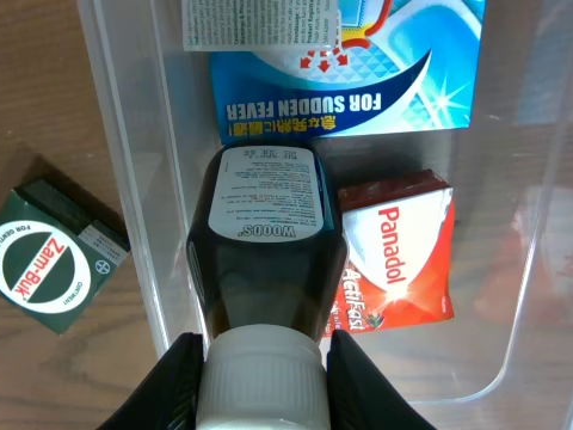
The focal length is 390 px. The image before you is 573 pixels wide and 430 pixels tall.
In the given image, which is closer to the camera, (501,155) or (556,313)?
(501,155)

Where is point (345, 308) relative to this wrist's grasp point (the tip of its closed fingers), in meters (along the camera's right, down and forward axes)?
(0.035, 0.008, 0.083)

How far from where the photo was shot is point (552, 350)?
244mm

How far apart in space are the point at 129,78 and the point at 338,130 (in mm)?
105

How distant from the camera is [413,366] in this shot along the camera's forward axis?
248 millimetres

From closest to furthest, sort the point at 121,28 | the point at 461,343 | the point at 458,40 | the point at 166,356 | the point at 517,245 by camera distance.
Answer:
1. the point at 166,356
2. the point at 458,40
3. the point at 121,28
4. the point at 517,245
5. the point at 461,343

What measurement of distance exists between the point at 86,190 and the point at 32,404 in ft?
0.58

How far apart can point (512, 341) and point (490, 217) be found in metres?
0.09

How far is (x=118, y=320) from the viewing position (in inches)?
9.15

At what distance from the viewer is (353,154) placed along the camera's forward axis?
19.1 centimetres

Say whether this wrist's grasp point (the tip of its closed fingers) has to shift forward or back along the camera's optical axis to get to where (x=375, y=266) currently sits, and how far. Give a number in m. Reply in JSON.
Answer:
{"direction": "forward", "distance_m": 0.076}

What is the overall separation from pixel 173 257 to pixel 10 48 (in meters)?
0.13

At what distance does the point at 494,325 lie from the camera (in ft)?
0.77

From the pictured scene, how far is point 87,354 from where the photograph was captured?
0.24 meters

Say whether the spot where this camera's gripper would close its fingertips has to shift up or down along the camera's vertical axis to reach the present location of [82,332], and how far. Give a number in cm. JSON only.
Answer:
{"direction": "down", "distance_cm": 4.1}

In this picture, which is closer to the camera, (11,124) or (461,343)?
(11,124)

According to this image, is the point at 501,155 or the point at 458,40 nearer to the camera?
the point at 458,40

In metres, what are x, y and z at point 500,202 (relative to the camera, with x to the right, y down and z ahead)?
(0.109, -0.006, 0.207)

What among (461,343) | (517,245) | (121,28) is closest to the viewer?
(121,28)

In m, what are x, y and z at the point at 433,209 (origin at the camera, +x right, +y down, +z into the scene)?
(0.060, -0.002, 0.163)

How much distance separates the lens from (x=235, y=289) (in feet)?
0.31

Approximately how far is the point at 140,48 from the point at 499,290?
0.750 ft

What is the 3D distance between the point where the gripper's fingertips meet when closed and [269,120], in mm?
88

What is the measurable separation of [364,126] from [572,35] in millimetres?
107

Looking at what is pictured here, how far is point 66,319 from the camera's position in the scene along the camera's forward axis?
0.20 m

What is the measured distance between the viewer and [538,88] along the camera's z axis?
186 millimetres

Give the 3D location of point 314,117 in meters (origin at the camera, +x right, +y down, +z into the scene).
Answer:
(0.010, -0.037, 0.149)
